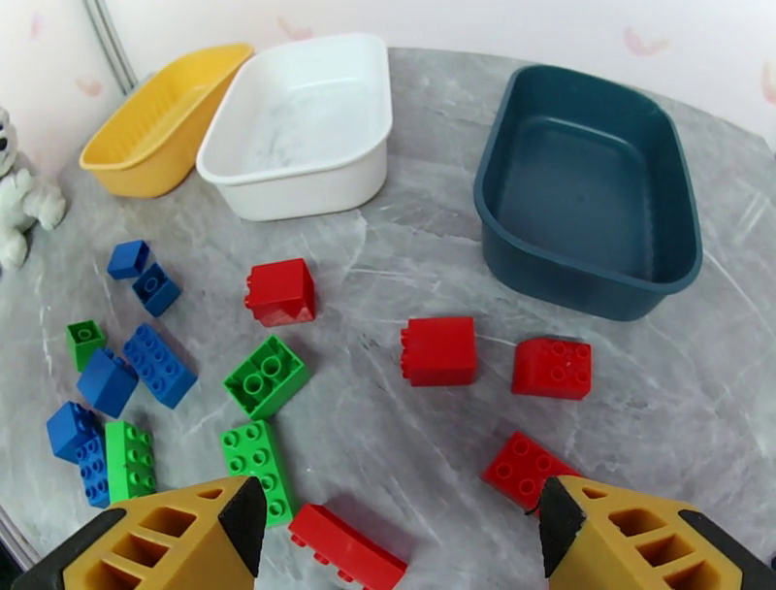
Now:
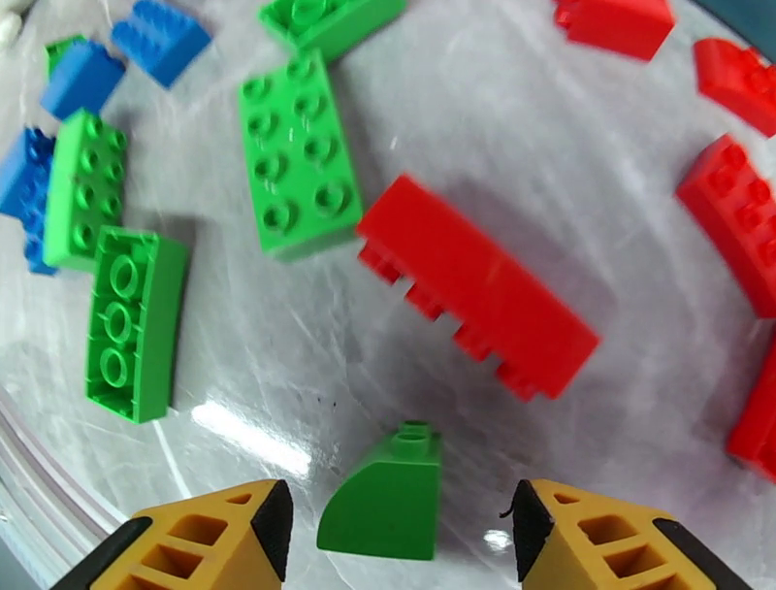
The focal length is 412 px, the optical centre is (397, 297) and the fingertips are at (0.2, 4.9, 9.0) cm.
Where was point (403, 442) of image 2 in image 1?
out of view
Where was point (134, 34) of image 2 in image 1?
[143, 359]
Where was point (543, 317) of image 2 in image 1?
[374, 565]
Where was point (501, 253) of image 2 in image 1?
[351, 540]
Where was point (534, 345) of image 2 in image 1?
[371, 577]
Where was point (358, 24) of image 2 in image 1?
[284, 393]
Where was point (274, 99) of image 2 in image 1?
[242, 449]
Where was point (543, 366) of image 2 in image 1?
[376, 585]
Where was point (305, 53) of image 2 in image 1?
[254, 422]
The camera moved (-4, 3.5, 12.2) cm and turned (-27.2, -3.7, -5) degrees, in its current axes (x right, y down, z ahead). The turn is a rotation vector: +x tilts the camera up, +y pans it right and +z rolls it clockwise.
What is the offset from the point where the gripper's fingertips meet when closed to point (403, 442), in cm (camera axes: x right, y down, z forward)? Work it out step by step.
In image 1: out of view, so can't triangulate
Depth ≈ 9.7 cm
Right of the camera ≈ 0.1 cm
Down from the camera ≈ 3.6 cm
Offset = (right, down, depth) - fingertips = (0.1, 3.6, 9.7) - (0.2, 4.9, 9.0) = (-0.1, -1.3, 0.7) cm
Between the fingers? maybe
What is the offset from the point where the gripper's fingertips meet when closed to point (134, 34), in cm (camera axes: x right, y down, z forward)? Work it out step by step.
In image 1: (143, 359)
Lens distortion: too large to triangulate
Depth ≈ 12.9 cm
Right of the camera ≈ -12.7 cm
Down from the camera ≈ -12.6 cm
Offset = (right, down, depth) - fingertips = (-12.7, -12.6, 12.9) - (0.2, 4.9, 9.0) = (-12.9, -17.5, 3.9) cm
Between the fingers? no
